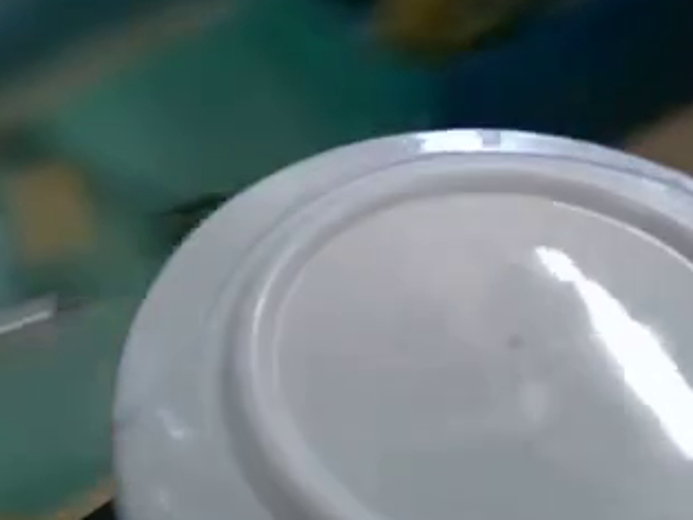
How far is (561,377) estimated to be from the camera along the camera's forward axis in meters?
0.053

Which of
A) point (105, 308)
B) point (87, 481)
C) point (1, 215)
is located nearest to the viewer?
point (87, 481)

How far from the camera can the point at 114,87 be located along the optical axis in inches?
14.91

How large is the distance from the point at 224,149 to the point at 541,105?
0.145 m

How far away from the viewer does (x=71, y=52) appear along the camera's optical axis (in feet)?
1.335

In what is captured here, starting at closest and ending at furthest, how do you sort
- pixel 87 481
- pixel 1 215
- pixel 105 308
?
pixel 87 481 → pixel 105 308 → pixel 1 215

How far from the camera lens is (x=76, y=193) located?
1.076 feet

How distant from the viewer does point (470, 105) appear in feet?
0.682

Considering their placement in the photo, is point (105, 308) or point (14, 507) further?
point (105, 308)

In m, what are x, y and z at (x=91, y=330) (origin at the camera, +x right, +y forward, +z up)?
(-0.093, 0.266, -0.026)

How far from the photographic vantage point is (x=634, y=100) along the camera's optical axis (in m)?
0.237

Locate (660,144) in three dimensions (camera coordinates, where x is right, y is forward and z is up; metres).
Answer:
(0.106, 0.242, 0.039)

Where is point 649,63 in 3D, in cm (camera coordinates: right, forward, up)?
(9.6, 22.9, 6.2)

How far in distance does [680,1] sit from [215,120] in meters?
0.195

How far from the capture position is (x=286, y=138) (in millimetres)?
305

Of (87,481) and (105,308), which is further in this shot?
(105,308)

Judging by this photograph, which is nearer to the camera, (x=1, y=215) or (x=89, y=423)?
(x=89, y=423)

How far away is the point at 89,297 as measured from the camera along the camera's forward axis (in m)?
0.279

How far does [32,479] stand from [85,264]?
94 mm

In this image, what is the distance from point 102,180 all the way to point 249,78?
0.267 ft

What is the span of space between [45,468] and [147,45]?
24.5 cm

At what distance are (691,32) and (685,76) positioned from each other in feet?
0.055

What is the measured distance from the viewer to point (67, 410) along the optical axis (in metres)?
0.243
